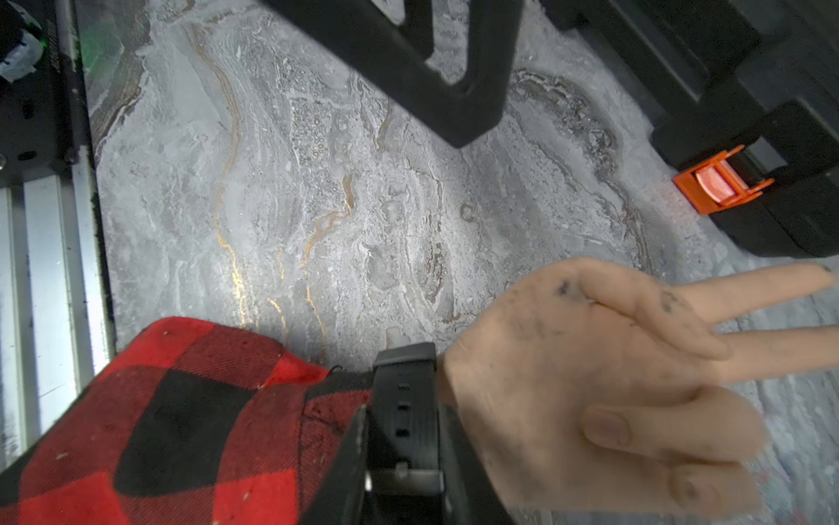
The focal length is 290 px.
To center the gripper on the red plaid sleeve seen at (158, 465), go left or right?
left
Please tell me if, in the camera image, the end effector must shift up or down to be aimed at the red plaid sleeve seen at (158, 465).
down
